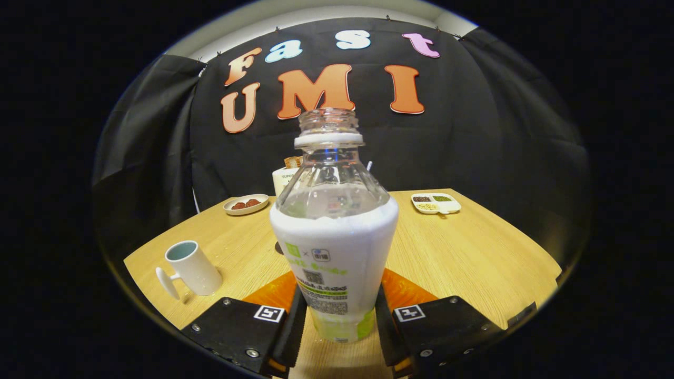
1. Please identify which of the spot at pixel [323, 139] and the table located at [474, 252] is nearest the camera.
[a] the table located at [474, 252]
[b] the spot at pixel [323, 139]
[b] the spot at pixel [323, 139]
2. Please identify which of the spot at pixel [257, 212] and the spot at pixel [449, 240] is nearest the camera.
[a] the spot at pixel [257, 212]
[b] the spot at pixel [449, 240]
[b] the spot at pixel [449, 240]
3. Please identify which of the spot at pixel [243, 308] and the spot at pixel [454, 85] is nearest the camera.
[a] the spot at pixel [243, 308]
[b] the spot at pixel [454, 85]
[a] the spot at pixel [243, 308]
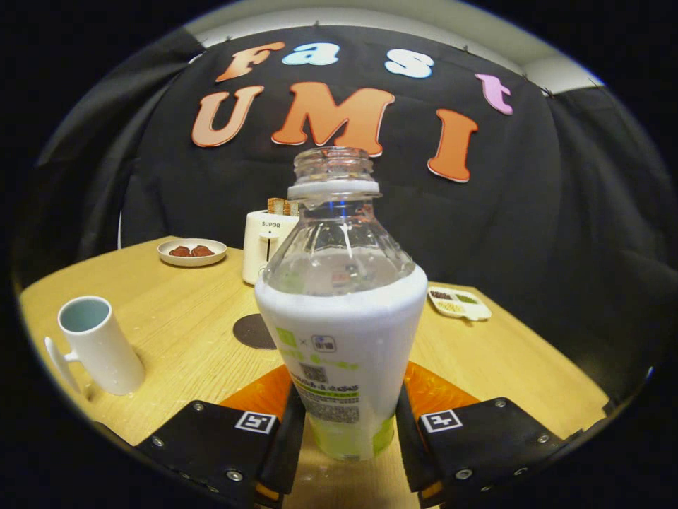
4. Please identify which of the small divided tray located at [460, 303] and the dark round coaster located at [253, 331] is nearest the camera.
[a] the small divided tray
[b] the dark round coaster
[b] the dark round coaster
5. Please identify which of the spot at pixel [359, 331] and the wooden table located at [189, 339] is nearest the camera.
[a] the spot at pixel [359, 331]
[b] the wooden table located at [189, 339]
[a] the spot at pixel [359, 331]
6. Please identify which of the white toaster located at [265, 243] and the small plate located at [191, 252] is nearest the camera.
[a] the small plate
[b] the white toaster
[b] the white toaster
